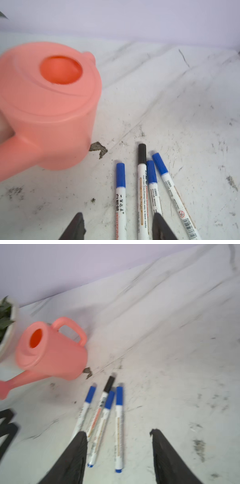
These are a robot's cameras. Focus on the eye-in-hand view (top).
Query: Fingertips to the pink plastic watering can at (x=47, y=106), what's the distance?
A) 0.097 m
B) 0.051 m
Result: A)
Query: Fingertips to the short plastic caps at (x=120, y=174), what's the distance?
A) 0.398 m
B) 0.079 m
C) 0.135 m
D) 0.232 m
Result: C)
